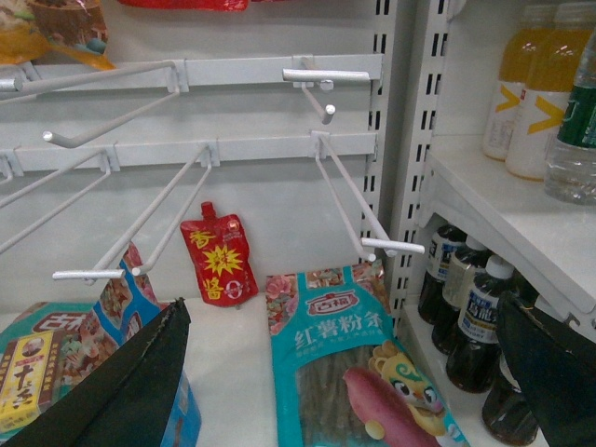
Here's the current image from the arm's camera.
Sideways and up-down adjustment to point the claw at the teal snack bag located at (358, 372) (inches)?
2.1 to the right, 11.6 down
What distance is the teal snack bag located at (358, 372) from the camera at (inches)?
17.4
